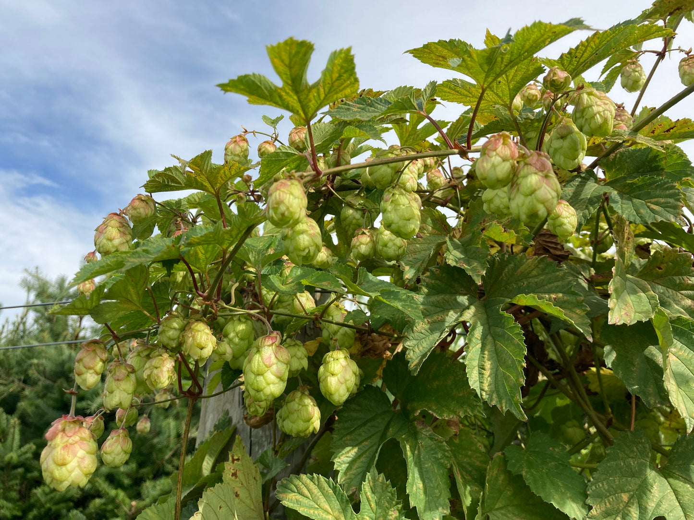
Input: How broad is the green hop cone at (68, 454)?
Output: 3.0 centimeters
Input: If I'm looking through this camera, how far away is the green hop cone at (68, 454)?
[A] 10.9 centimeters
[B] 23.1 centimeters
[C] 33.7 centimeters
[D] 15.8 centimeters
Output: [C]
